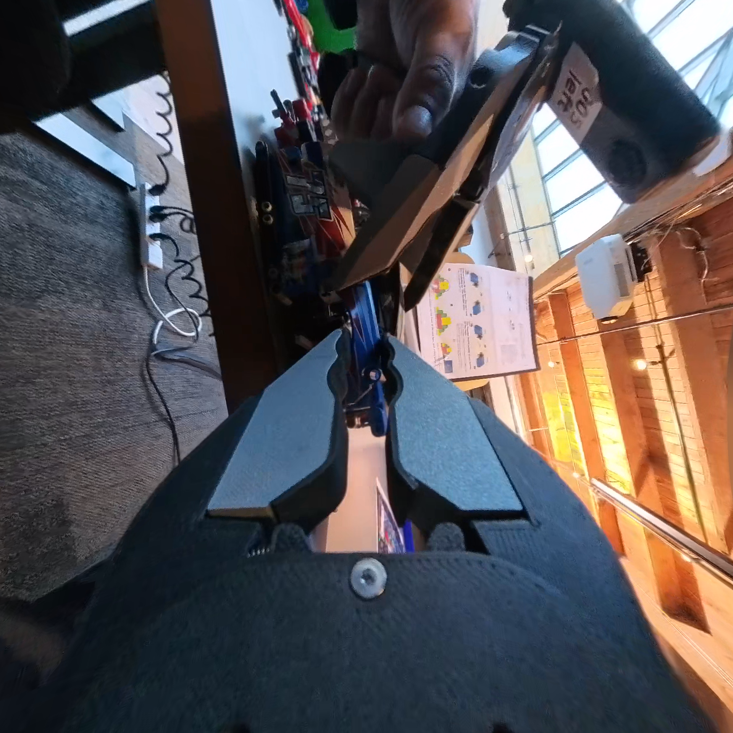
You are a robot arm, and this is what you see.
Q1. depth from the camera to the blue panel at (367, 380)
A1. 5.6 inches

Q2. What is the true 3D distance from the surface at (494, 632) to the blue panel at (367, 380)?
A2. 4.2 inches

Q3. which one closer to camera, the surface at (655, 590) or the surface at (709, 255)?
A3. the surface at (709, 255)

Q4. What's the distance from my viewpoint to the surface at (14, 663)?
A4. 5.9 inches

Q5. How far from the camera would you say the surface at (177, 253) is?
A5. 41.4 inches

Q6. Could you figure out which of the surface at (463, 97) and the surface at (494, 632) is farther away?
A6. the surface at (463, 97)

